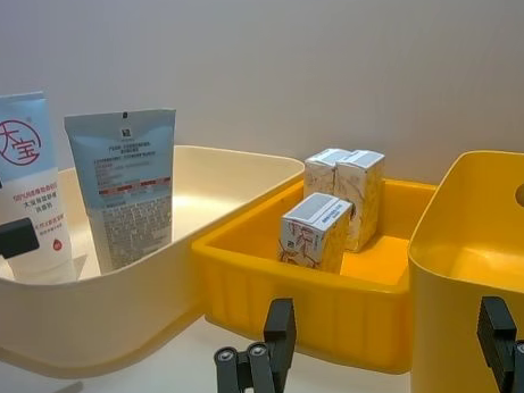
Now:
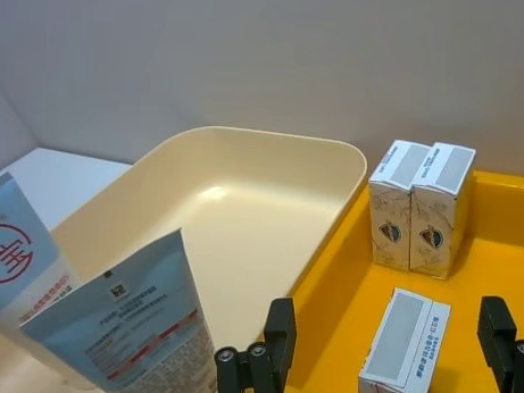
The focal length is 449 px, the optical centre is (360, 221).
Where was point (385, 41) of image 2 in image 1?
[328, 79]
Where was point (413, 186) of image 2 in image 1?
[336, 164]
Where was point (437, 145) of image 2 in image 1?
[356, 151]
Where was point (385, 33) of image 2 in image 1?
[328, 73]
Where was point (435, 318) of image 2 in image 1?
[340, 205]
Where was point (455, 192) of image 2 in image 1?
[366, 167]
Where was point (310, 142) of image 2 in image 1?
[263, 157]
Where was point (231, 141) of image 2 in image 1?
[198, 157]
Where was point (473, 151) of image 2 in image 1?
[382, 155]
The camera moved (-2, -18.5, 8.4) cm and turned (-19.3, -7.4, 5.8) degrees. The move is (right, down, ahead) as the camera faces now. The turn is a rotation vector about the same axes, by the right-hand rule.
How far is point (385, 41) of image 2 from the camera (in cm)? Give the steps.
In image 1: (328, 79)
Lens distortion: small
With the camera's turn undone = (328, 79) rotated by (19.3, 7.4, -5.8) degrees = (360, -113)
Parallax in y = -113 - 41 = -154 px
Pixels from centre = -113 - 221 = -334 px
Depth = (focal length * move down - pixels from centre * move ahead) / parallax = (449 * (-18.5) - (-334) * 8.4) / (-154) = (-8306.5 - (-2805.6)) / (-154) = -5500.9 / (-154) = 35.7 cm
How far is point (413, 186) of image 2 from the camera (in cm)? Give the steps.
In image 1: (336, 164)
Lens distortion: small
With the camera's turn undone = (336, 164) rotated by (19.3, 7.4, -5.8) degrees = (381, -3)
Parallax in y = -3 - 186 = -189 px
Pixels from centre = -3 - 221 = -224 px
Depth = (focal length * move down - pixels from centre * move ahead) / parallax = (449 * (-18.5) - (-224) * 8.4) / (-189) = (-8306.5 - (-1881.6)) / (-189) = -6424.9 / (-189) = 34.0 cm
